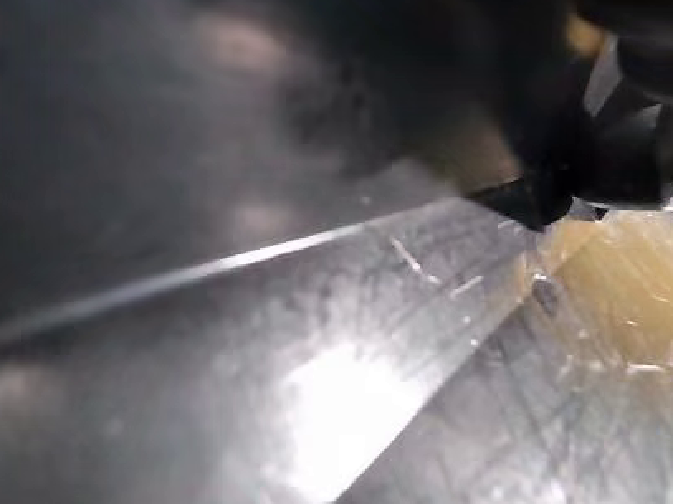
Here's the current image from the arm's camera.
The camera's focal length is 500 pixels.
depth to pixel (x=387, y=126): 5.3 cm
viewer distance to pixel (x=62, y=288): 3.9 cm
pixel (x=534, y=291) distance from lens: 7.3 cm
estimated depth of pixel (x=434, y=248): 6.0 cm
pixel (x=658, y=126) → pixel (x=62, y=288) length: 8.3 cm
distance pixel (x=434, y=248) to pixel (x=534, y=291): 2.3 cm
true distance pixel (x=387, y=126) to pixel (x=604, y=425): 4.8 cm
